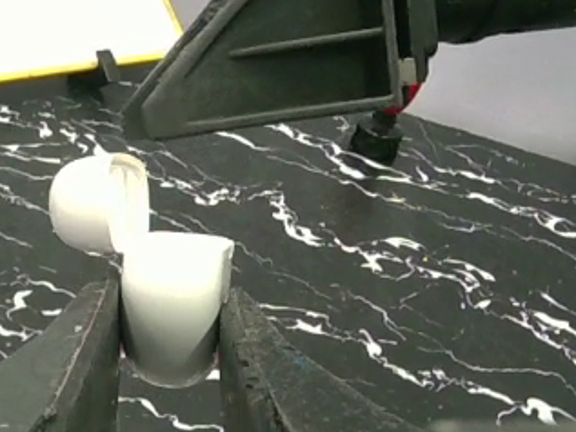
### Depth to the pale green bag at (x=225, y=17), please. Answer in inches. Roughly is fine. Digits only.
not in frame

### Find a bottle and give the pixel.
not in view

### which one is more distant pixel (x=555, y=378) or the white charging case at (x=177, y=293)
pixel (x=555, y=378)

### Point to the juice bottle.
not in frame

